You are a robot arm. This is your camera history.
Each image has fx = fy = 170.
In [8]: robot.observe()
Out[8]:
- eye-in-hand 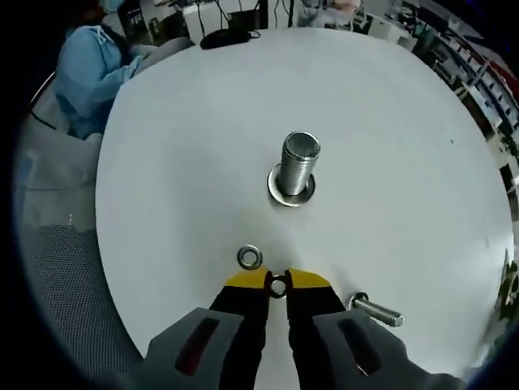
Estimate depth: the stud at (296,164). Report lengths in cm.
8.7
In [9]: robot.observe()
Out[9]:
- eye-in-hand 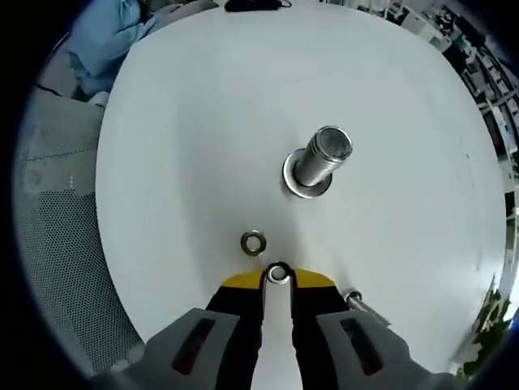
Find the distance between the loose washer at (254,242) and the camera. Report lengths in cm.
12.4
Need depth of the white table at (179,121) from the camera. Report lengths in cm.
13.7
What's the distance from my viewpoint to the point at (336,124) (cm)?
14.2
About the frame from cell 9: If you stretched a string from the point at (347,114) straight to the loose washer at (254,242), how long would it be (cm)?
14.6
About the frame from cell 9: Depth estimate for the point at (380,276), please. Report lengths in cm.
12.3
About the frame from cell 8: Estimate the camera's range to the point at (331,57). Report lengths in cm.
23.8
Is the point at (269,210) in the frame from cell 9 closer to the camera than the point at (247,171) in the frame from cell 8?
yes
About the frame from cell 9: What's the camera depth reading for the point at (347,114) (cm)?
14.5
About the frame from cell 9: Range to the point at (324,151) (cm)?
6.9
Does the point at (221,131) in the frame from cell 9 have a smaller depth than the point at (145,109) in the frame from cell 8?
yes
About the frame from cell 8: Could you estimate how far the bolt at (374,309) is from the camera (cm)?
7.8
